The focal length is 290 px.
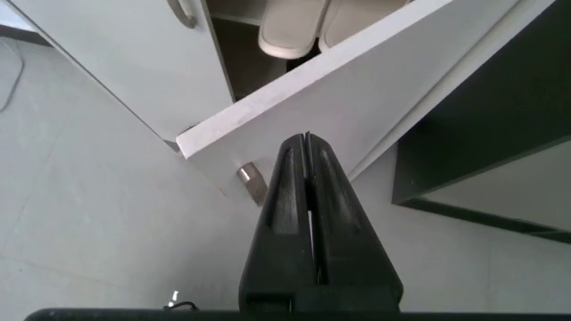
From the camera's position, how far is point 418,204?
0.938 metres

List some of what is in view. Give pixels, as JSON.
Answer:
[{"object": "door", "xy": [357, 89]}]
